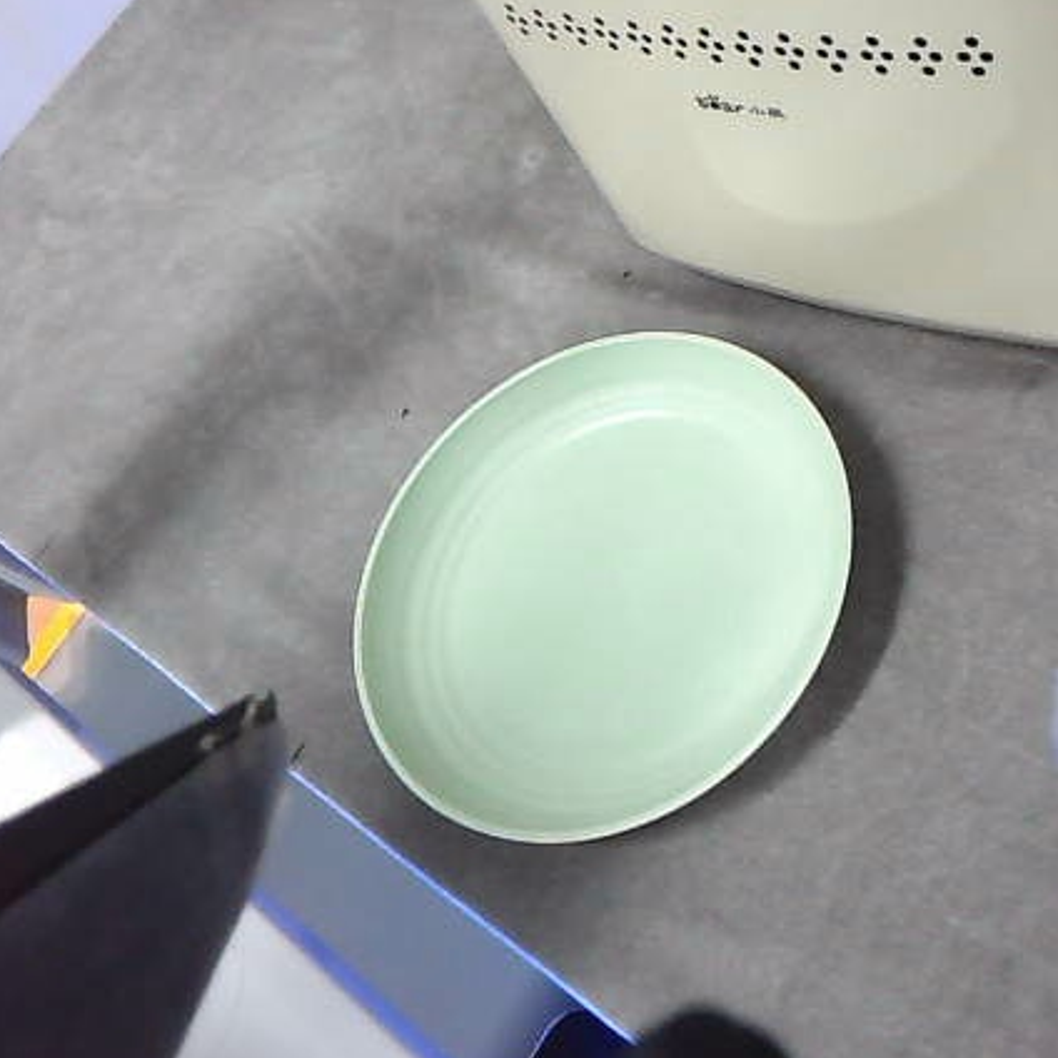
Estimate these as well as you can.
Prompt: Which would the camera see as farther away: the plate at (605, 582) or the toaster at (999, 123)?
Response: The plate

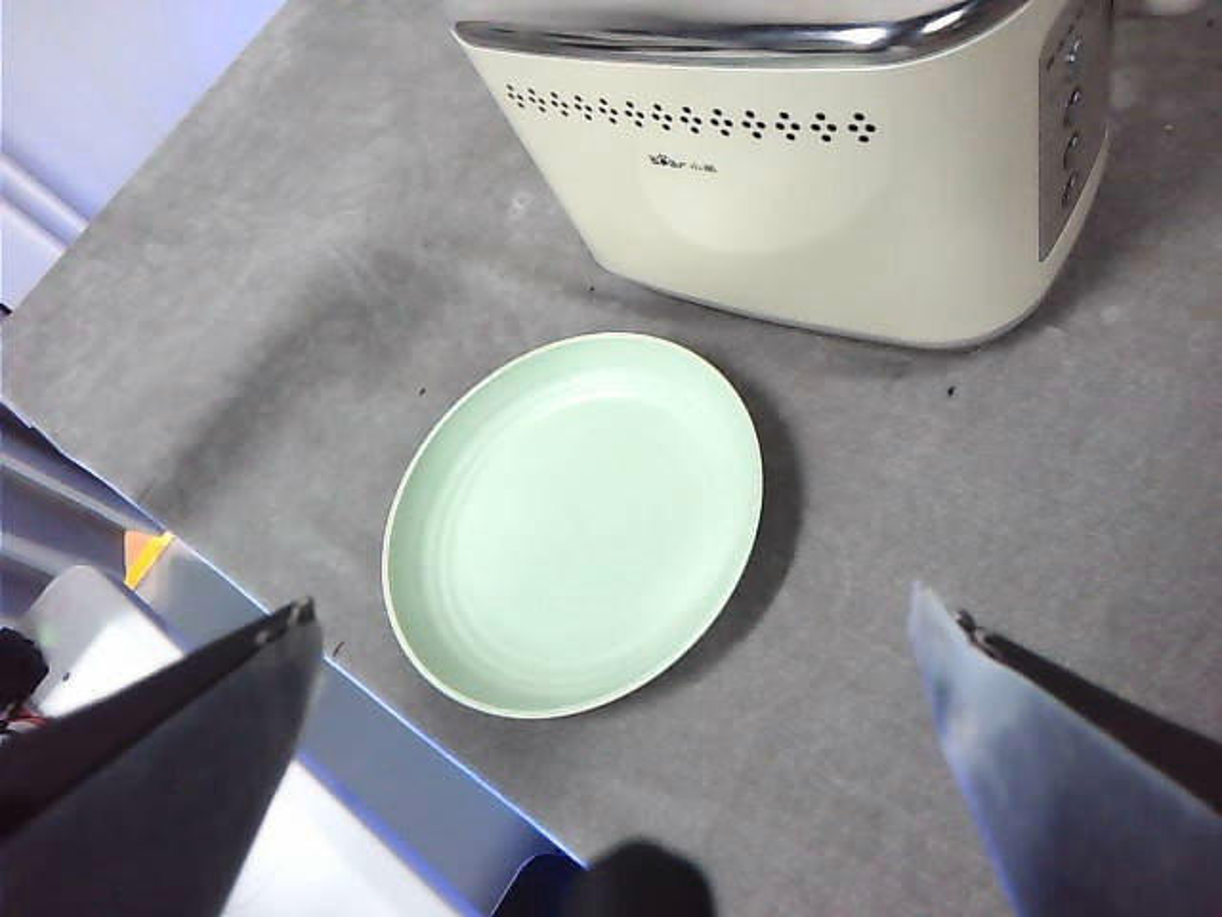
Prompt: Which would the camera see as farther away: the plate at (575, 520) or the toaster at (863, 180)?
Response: The plate

